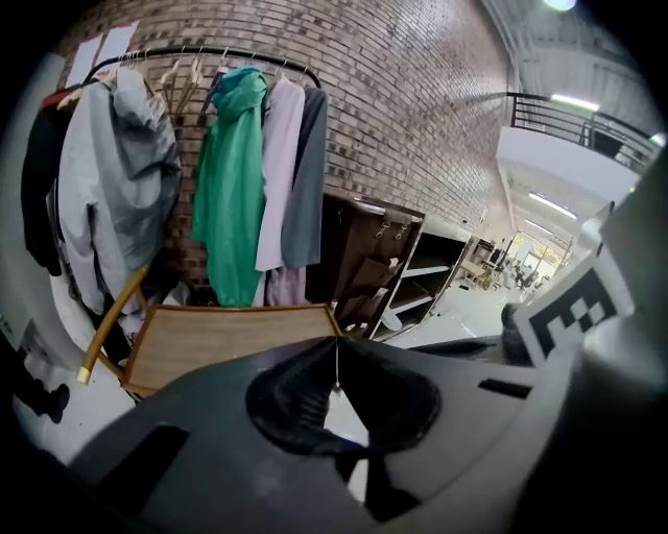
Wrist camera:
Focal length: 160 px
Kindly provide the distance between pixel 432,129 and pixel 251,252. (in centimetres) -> 161.8 cm
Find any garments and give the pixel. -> 224,187
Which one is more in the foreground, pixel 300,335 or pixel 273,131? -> Pixel 273,131
